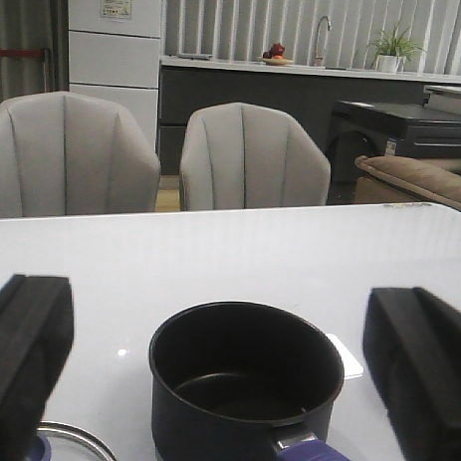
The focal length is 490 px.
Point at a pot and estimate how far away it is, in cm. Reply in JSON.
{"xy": [248, 375], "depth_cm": 52.0}
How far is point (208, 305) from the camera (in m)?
0.498
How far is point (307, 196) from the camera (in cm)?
150.6
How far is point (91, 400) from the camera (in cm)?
47.8
